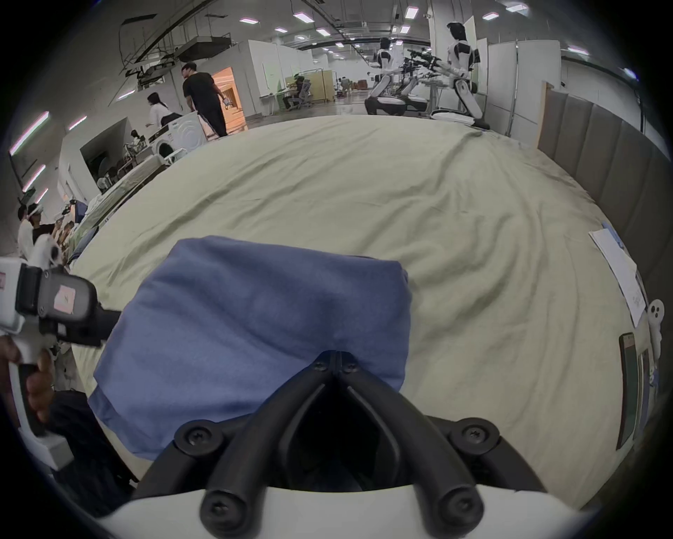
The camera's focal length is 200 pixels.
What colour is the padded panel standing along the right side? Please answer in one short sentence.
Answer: The padded panel is grey.
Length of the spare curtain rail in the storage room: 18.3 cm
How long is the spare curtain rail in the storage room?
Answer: 18.3 cm
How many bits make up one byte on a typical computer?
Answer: Eight bits
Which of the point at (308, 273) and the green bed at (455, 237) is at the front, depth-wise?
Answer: The point at (308, 273)
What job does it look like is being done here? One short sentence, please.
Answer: Someone seems to be using grippers to fold or spread a piece of fabric.
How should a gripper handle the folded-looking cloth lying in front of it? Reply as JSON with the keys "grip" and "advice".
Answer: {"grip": "gentle pinch at an edge or corner", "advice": "Lift slowly so the fabric doesn't bunch up or drag the sheet beneath it."}
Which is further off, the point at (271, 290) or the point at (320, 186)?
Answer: The point at (320, 186)
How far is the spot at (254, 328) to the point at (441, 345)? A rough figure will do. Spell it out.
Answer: Thirteen centimetres
